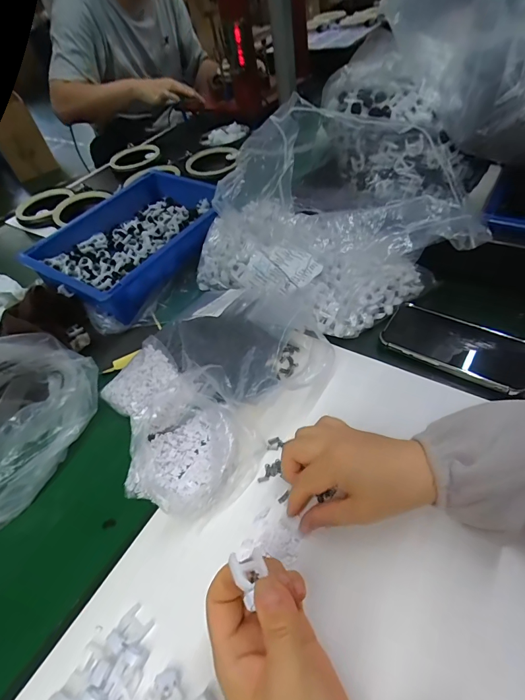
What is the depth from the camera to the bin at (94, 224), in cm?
63.4
